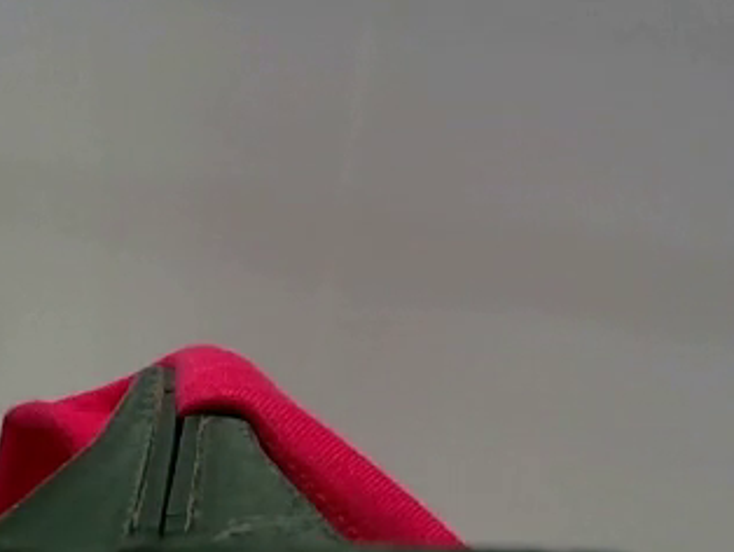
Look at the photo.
<question>What's the depth of pixel (716, 443) in this frame (cm)?</question>
<answer>Pixel (716, 443) lies at roughly 77.4 centimetres from the camera.</answer>
<question>Is pixel (246, 66) more in the foreground than pixel (333, 342)?</question>
<answer>yep</answer>
<question>I'd like to know which is nearer the camera: pixel (573, 490) or pixel (220, 216).</question>
<answer>Of pixel (573, 490) and pixel (220, 216), the camera is closer to pixel (220, 216).</answer>
<question>Tell me the distance from the viewpoint to pixel (424, 461). [cm]</question>
<answer>The distance from the camera to pixel (424, 461) comes out to 78.9 centimetres.</answer>
<question>At what distance from the camera does pixel (611, 71) appear (cm)?</question>
<answer>Relative to the camera, pixel (611, 71) sits at a depth of 63.6 centimetres.</answer>
<question>How far is pixel (716, 443) located from pixel (220, 216) (cm)?</question>
<answer>The 3D distance between pixel (716, 443) and pixel (220, 216) comes to 43.2 centimetres.</answer>
<question>Estimate the real-world distance between pixel (611, 71) and pixel (333, 342). [cm]</question>
<answer>Measured in 3D, the distance from pixel (611, 71) to pixel (333, 342) is 28.2 centimetres.</answer>
<question>Compute the norm of the vector from pixel (573, 490) to pixel (246, 66). [cm]</question>
<answer>The real-world distance between pixel (573, 490) and pixel (246, 66) is approximately 44.4 centimetres.</answer>
